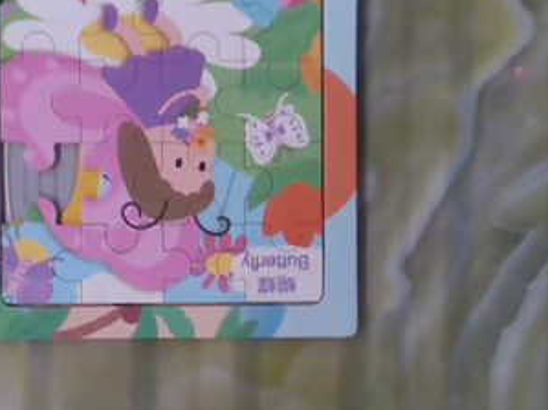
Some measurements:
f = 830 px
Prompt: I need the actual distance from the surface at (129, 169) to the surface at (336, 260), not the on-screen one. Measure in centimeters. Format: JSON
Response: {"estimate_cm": 8.5}

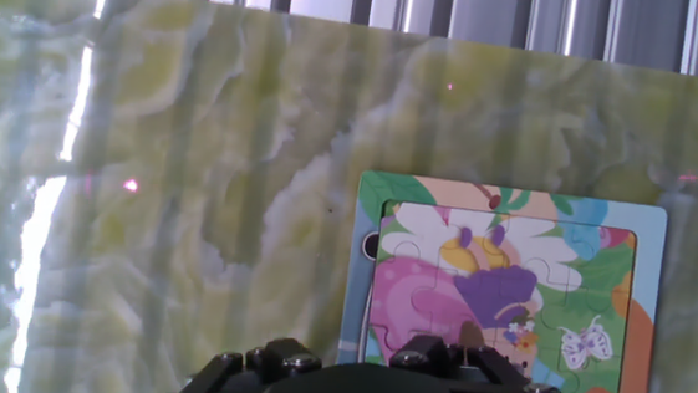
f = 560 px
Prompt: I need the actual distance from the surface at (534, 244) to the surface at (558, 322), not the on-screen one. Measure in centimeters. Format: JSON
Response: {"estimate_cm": 3.8}

